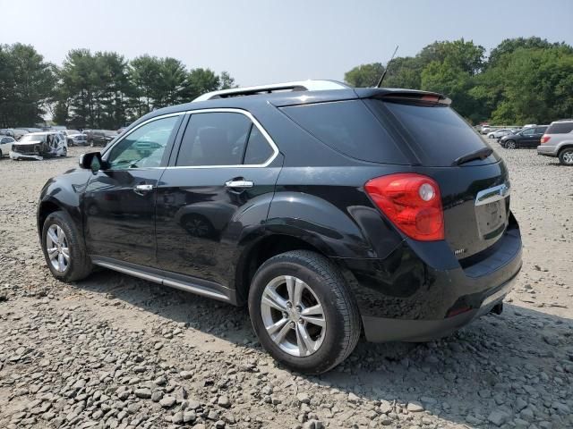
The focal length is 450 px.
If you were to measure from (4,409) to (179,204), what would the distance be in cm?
167

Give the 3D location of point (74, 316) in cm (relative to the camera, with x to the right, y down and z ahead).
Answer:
(-181, 87, 387)

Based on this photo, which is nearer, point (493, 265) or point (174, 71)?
point (493, 265)

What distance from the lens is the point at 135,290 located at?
14.7 feet

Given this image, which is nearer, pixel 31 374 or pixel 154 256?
pixel 31 374

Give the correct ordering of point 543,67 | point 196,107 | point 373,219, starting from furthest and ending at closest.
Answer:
point 543,67 → point 196,107 → point 373,219

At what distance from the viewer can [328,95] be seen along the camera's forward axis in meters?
2.92

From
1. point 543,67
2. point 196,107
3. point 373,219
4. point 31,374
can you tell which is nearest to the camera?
point 373,219

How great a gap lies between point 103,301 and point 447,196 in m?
3.22

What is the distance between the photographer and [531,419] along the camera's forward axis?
245cm

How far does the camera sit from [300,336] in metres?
2.84

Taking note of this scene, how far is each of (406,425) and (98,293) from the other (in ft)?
10.5

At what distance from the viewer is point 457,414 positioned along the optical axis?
251cm

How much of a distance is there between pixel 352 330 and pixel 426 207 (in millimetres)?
827

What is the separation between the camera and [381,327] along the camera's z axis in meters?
2.60

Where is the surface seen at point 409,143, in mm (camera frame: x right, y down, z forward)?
(706, -408, 2604)

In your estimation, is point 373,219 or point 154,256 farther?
point 154,256

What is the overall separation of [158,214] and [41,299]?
1.67m

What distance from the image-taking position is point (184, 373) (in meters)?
2.96

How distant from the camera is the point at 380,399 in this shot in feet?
8.73

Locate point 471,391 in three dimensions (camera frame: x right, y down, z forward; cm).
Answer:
(111, 107, 272)

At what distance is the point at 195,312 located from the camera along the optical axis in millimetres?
3945

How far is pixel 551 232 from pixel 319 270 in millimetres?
5531
